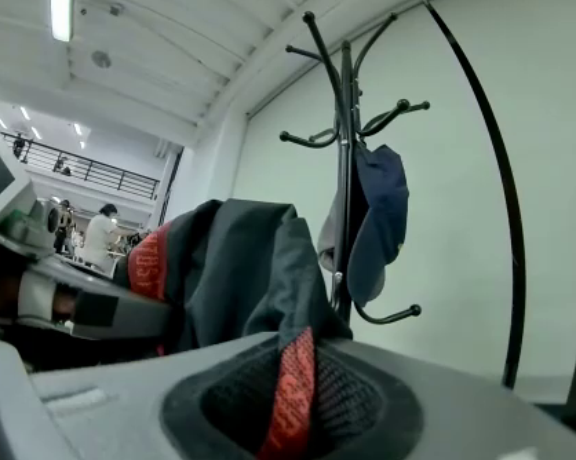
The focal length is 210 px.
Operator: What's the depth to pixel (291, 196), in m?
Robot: approx. 1.135 m
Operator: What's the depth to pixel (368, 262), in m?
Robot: approx. 0.268 m
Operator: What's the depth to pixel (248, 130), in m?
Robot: approx. 1.912 m
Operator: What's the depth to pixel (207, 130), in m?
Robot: approx. 2.409 m
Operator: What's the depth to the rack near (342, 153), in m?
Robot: approx. 0.367 m
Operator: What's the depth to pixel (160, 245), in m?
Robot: approx. 0.137 m
